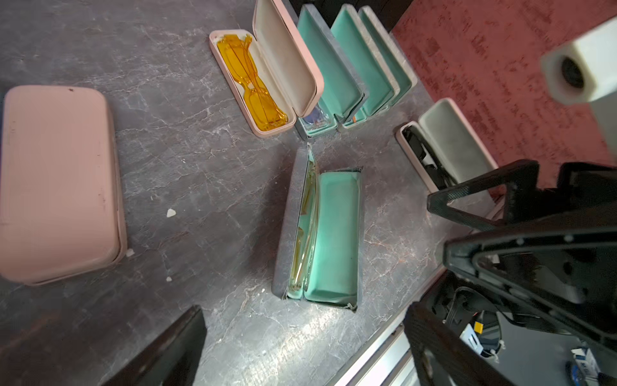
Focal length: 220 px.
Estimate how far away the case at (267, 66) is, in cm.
29.4
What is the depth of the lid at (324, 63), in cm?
34.0
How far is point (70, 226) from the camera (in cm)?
17.7
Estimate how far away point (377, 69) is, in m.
0.349
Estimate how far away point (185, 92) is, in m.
0.287
